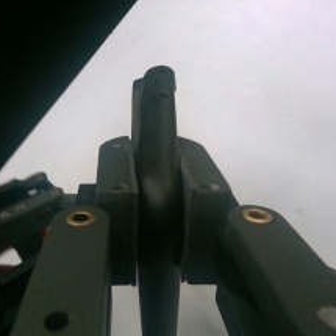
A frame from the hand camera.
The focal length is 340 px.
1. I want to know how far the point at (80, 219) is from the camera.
Its depth is about 7.6 cm.
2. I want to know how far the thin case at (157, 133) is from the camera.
Its depth is about 9.9 cm.
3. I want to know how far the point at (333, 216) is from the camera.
Its depth is about 24.1 cm.
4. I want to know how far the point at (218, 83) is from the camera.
Its depth is about 36.2 cm.
